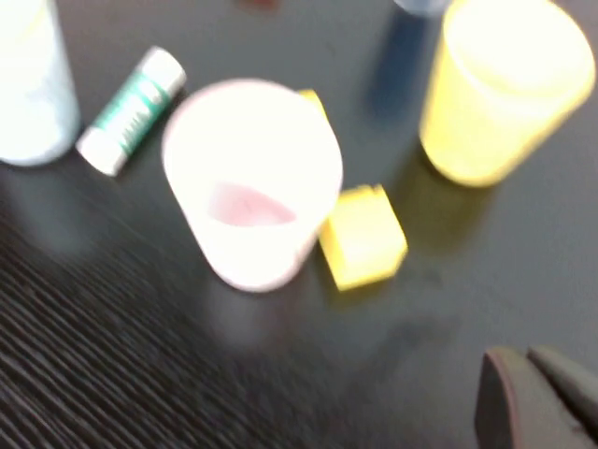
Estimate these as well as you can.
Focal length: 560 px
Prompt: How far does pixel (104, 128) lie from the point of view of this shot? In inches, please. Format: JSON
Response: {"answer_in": 13.6}

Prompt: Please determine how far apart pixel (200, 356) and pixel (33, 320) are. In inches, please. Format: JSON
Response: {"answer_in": 3.7}

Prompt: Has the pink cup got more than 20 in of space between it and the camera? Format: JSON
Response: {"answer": false}

